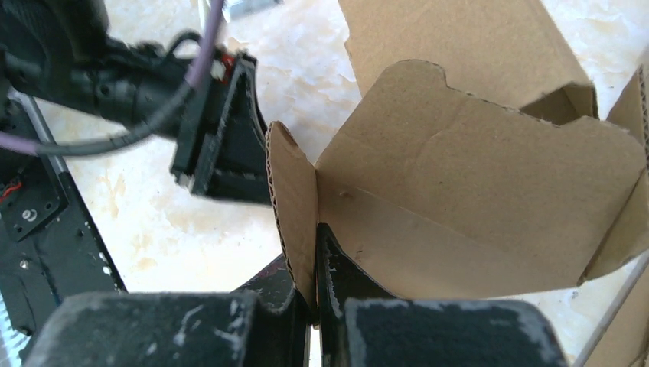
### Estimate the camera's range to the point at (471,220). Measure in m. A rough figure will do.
Approx. 0.12 m.

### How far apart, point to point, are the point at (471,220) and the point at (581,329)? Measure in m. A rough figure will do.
Approx. 0.20 m.

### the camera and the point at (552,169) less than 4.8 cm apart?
No.

